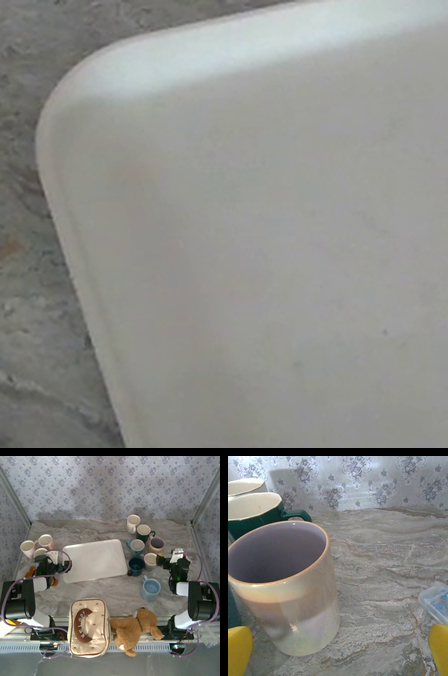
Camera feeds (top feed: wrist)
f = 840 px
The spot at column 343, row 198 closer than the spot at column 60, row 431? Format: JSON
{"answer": false}

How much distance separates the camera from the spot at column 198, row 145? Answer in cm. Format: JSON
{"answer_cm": 20.7}

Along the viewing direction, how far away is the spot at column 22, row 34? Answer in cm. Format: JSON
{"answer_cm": 23.2}

